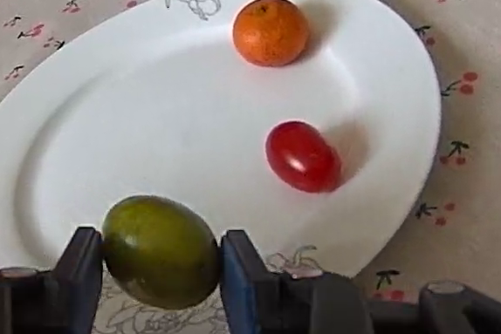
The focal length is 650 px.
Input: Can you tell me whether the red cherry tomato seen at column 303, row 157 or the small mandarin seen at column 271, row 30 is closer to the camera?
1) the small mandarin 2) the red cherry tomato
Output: 2)
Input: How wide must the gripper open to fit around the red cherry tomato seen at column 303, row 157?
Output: 2.0 cm
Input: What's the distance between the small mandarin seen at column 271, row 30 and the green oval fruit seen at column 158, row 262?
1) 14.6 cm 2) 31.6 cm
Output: 1)
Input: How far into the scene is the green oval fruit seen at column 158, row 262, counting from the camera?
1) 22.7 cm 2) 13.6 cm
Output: 2)
